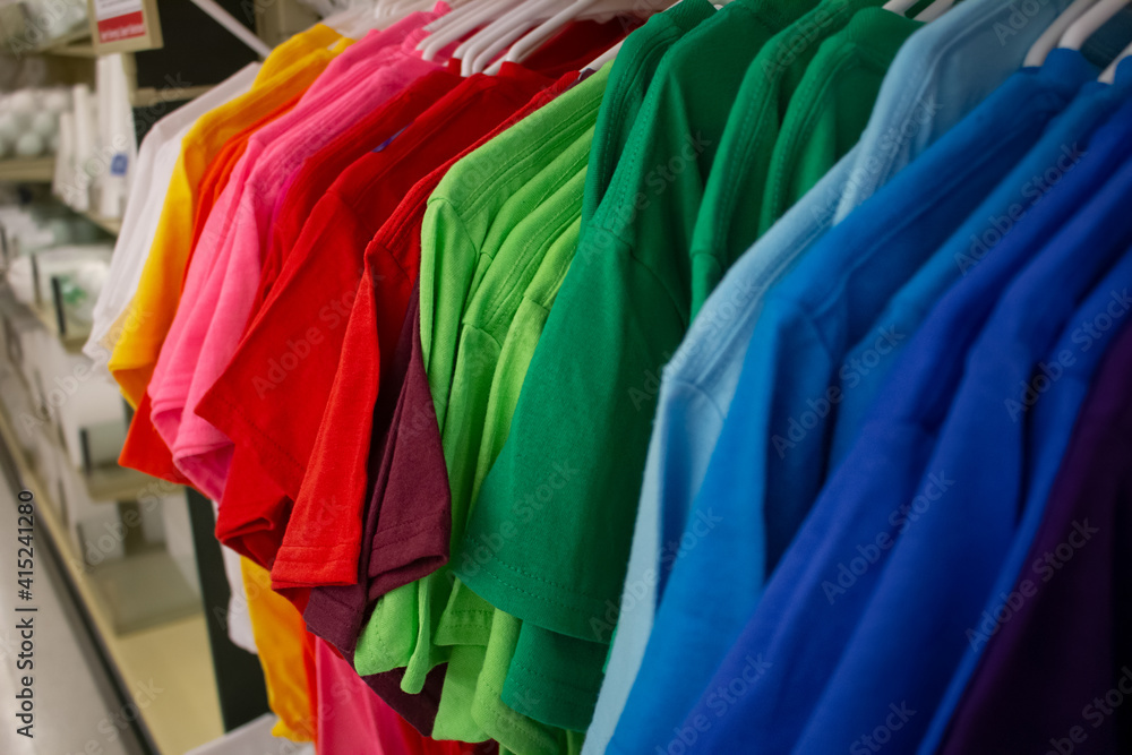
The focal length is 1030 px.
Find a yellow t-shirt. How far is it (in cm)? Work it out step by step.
Position in the image: (183, 202)
Edge pixels: (112, 371), (316, 25)
Size in pixels = √((316 − 112)² + (371 − 25)²) = 402 px
Physical size ≈ 35.6 cm
Distance = focal length × physical size ÷ size in pixels = 1030 × 35.6 ÷ 402 = 91.2 cm
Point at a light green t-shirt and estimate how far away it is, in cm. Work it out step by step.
Position in the image: (440, 334)
Edge pixels: (386, 669), (599, 71)
Size in pixels = √((599 − 386)² + (669 − 71)²) = 635 px
Physical size ≈ 42.4 cm
Distance = focal length × physical size ÷ size in pixels = 1030 × 42.4 ÷ 635 = 68.8 cm
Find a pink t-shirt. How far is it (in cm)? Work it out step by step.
Position in the image: (251, 237)
Edge pixels: (163, 437), (438, 6)
Size in pixels = √((438 − 163)² + (437 − 6)²) = 511 px
Physical size ≈ 41.3 cm
Distance = focal length × physical size ÷ size in pixels = 1030 × 41.3 ÷ 511 = 83.2 cm
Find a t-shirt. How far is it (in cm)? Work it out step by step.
Position in the image: (748, 289)
Edge pixels: (601, 713), (975, 0)
Size in pixels = √((975 − 601)² + (713 − 0)²) = 805 px
Physical size ≈ 44.0 cm
Distance = focal length × physical size ÷ size in pixels = 1030 × 44.0 ÷ 805 = 56.3 cm
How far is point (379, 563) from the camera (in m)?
0.665
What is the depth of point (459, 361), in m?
0.685
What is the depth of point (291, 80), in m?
0.976
